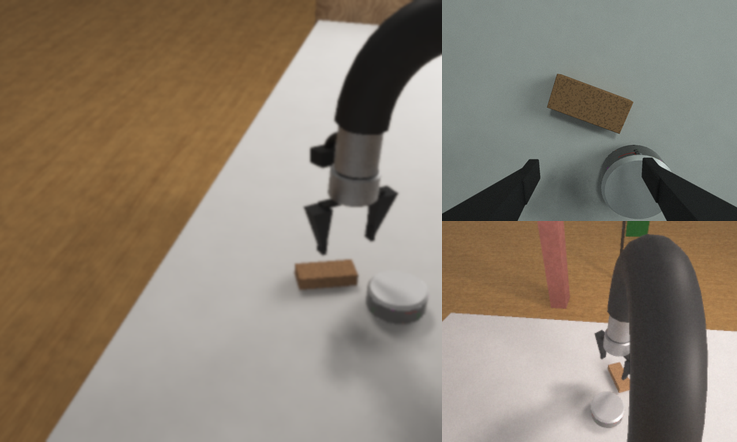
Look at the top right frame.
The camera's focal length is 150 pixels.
Camera-to-can at (628, 182) range?
Options: 0.166 m | 0.262 m
Answer: 0.166 m
Please determine how far apart the box at (589, 103) and the can at (628, 182) are.
Options: 0.029 m | 0.099 m | 0.065 m | 0.043 m
Answer: 0.099 m
camera to the box at (589, 103) distance pls
Options: 0.165 m | 0.078 m | 0.037 m
Answer: 0.165 m
